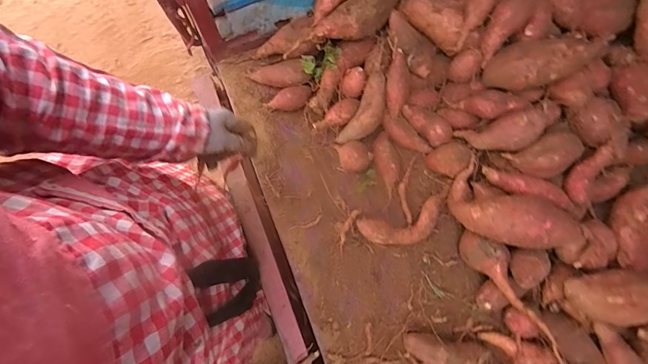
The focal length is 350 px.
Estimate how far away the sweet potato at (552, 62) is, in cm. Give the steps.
Opposite edges: (482, 73), (606, 50)
Real span ≈ 19.9 cm
Span in the image = √((606 - 482)² + (73 - 50)²) = 126 px
Depth = focal length × real span / span in the image = 350 × 19.9 / 126 = 55.3 cm
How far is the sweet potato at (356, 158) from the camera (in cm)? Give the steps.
Opposite edges: (337, 155), (372, 155)
Real span ≈ 6.2 cm
Span in the image = 372 - 337 = 35 px
Depth = focal length × real span / span in the image = 350 × 6.2 / 35 = 62.0 cm
